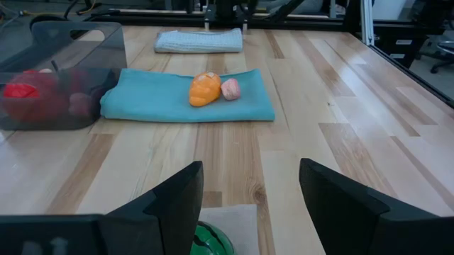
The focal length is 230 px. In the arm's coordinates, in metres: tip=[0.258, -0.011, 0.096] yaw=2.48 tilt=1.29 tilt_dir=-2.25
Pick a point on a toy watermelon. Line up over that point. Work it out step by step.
Toy watermelon: at (211, 244)
Going straight down, the gripper lands: below the image
Offset right in the image ≈ -0.018 m
Offset up in the image ≈ -0.015 m (measured parallel to the ground, though from here the point appears above the landing spot)
Image right, in the arm's axes = (cos(yaw), sin(yaw)) = (cos(2.48), sin(2.48)) = (-0.789, 0.614)
Image up, in the arm's axes = (-sin(yaw), cos(yaw)) = (-0.614, -0.789)
Move = offset right · image right + offset up · image up = -0.018 · (-0.789, 0.614) + (-0.015) · (-0.614, -0.789) = (0.023, 0.001) m
Target = tip + move = (0.258, -0.011) + (0.023, 0.001) = (0.281, -0.010) m
Distance to move = √(0.023² + 0.001²) = 0.023 m
Lined up already (within 0.02 m)? 0.023 ≥ 0.02, so no
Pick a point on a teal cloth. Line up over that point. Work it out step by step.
Teal cloth: at (149, 96)
Going straight down, the gripper lands: below the image
Offset right in the image ≈ -0.124 m
Offset up in the image ≈ 0.221 m
Image right, in the arm's axes = (cos(yaw), sin(yaw)) = (cos(2.48), sin(2.48)) = (-0.789, 0.614)
Image up, in the arm's axes = (-sin(yaw), cos(yaw)) = (-0.614, -0.789)
Move = offset right · image right + offset up · image up = -0.124 · (-0.789, 0.614) + 0.221 · (-0.614, -0.789) = (-0.038, -0.251) m
Target = tip + move = (0.258, -0.011) + (-0.038, -0.251) = (0.220, -0.262) m
Distance to move = √((-0.038)² + (-0.251)²) = 0.254 m
Lined up already (within 0.02 m)? 0.254 ≥ 0.02, so no
